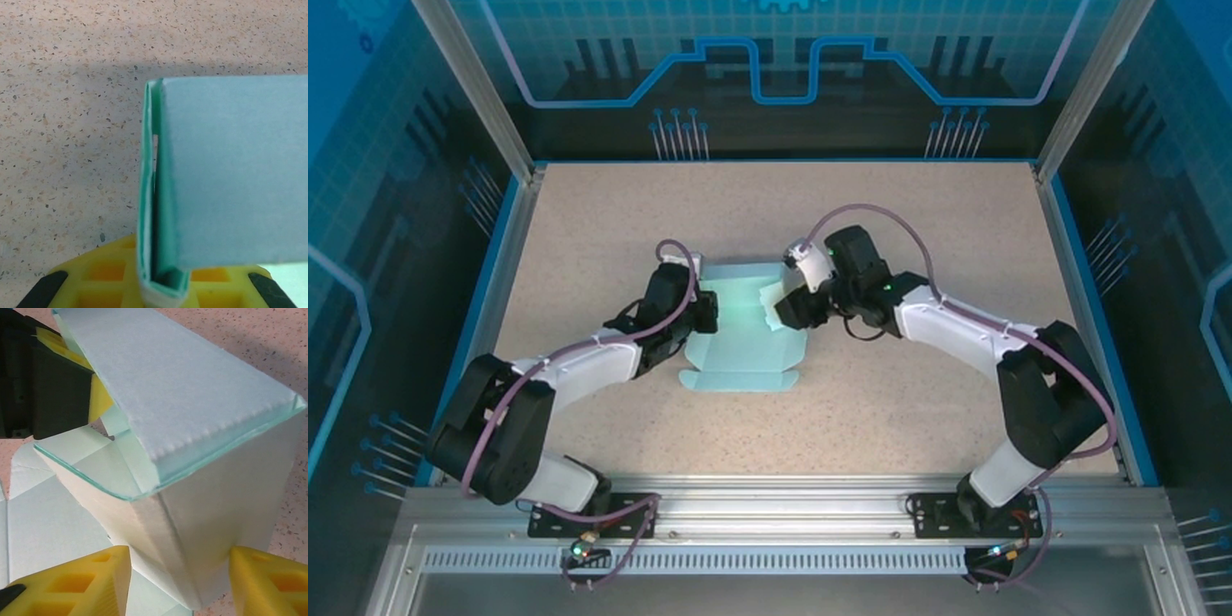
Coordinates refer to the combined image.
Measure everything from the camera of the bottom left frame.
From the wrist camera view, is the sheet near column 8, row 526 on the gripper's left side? Yep
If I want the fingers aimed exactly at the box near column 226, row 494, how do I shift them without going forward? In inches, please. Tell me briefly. The move is 0.5 in right and 1.4 in up.
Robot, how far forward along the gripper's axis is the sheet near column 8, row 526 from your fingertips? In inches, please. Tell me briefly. About 3.3 in.
